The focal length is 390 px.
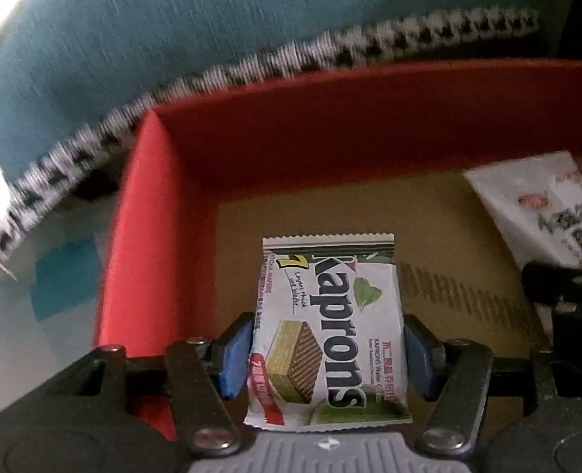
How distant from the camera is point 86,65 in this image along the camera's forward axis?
15.3cm

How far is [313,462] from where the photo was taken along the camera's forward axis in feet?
0.176

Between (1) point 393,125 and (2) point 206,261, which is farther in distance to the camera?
(2) point 206,261

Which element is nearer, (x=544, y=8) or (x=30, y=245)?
(x=544, y=8)

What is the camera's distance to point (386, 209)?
19.9 centimetres

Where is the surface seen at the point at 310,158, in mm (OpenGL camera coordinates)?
(10, 40, -197)

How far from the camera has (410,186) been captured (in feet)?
0.665

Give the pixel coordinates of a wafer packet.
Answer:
(328, 334)

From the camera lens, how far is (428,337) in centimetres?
10.6

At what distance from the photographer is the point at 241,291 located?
19.1cm

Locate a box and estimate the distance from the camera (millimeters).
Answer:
[156, 202], 170 millimeters

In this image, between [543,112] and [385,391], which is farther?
[543,112]

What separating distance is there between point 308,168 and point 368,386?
0.404 ft

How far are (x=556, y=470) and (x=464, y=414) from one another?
0.073 ft

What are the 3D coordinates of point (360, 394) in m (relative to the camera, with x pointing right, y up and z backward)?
(0.020, -0.047, -0.108)

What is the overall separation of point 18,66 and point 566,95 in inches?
11.00

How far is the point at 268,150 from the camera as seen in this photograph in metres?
0.193

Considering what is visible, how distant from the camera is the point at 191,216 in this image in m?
0.202

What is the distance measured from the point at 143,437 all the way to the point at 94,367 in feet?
0.105
